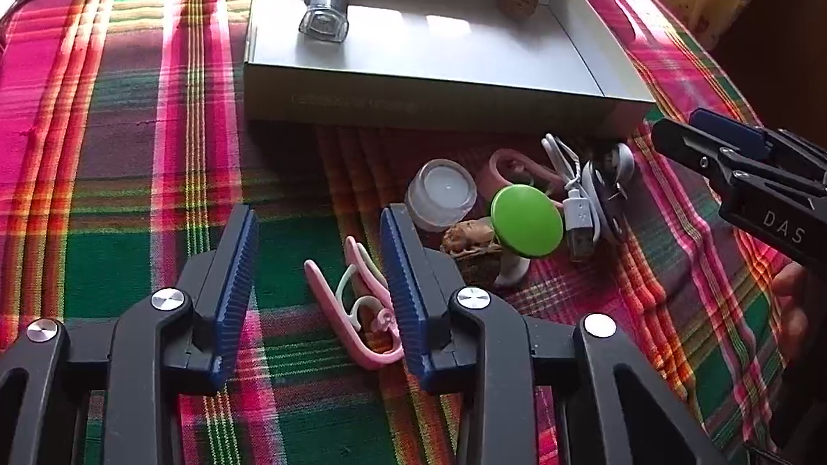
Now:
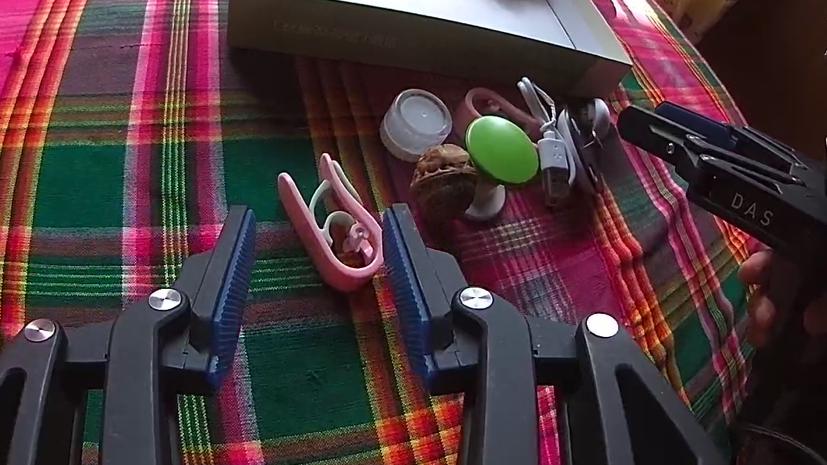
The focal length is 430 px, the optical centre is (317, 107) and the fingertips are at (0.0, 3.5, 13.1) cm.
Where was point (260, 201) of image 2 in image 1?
[287, 286]
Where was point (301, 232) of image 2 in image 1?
[329, 315]
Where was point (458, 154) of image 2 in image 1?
[483, 231]
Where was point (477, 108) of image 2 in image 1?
[502, 171]
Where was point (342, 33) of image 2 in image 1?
[361, 101]
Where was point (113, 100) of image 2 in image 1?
[134, 184]
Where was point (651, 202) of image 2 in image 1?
[675, 242]
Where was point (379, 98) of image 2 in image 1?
[402, 166]
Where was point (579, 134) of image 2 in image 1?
[603, 184]
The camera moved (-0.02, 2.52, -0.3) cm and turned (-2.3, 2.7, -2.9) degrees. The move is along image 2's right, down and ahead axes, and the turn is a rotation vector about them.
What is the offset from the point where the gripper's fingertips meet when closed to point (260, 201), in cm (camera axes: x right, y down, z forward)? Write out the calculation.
In image 1: (287, 286)
Lens distortion: too large to triangulate
Estimated depth: about 15.7 cm
Right of the camera = (x - centre x) * depth / focal length = (260 - 317) * 15.7 / 430 = -2.1 cm
Down from the camera = (y - centre y) * depth / focal length = (201 - 107) * 15.7 / 430 = 3.4 cm
Offset = (right, down, depth) - fingertips = (-2.1, 3.4, 15.7) - (0.0, 3.5, 13.1) = (-2.1, -0.1, 2.6) cm
Would closing now pinch that exact spot? no
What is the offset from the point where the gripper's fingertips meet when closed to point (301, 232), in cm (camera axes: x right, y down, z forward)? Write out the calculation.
In image 1: (329, 315)
Lens distortion: too large to triangulate
Estimated depth: about 14.4 cm
Right of the camera = (x - centre x) * depth / focal length = (301 - 317) * 14.4 / 430 = -0.5 cm
Down from the camera = (y - centre y) * depth / focal length = (232 - 107) * 14.4 / 430 = 4.2 cm
Offset = (right, down, depth) - fingertips = (-0.5, 4.2, 14.4) - (0.0, 3.5, 13.1) = (-0.5, 0.7, 1.3) cm
Would closing now pinch that exact spot? maybe
